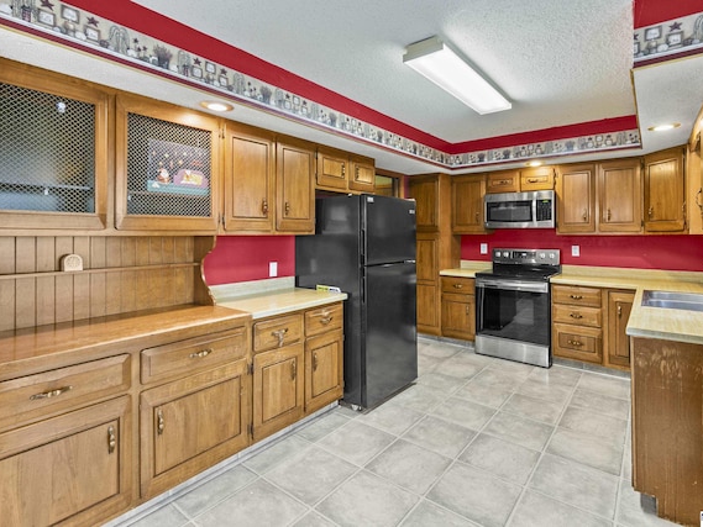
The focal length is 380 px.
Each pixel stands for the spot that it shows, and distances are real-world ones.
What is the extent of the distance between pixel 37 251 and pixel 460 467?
8.79 ft

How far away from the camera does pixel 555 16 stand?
75.3 inches

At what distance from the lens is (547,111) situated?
3376 millimetres

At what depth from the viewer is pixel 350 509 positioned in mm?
1999

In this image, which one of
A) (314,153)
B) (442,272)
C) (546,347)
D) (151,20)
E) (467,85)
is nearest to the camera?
(151,20)

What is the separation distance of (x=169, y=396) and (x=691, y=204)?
402 cm

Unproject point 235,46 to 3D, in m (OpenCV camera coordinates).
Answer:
(-0.67, -1.26, 2.24)

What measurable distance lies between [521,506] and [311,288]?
2.15 meters

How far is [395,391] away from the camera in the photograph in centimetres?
342

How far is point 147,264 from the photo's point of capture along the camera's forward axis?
2498 mm

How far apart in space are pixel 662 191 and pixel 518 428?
2.71m

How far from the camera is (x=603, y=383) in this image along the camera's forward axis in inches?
141

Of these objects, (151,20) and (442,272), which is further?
(442,272)

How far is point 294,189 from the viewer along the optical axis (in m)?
3.03

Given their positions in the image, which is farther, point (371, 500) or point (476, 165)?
point (476, 165)

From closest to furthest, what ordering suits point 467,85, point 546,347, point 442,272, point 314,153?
point 467,85 < point 314,153 < point 546,347 < point 442,272

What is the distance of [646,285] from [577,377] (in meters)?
1.09

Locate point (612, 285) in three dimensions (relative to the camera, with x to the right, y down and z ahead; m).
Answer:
(2.53, 0.22, 3.63)

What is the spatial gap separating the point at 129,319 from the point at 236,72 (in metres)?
1.56

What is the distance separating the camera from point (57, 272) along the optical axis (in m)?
2.12

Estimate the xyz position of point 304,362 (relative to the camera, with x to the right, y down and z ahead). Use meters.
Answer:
(-0.34, 0.73, 2.83)

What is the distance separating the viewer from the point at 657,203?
11.9 feet

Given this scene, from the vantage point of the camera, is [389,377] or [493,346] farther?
[493,346]
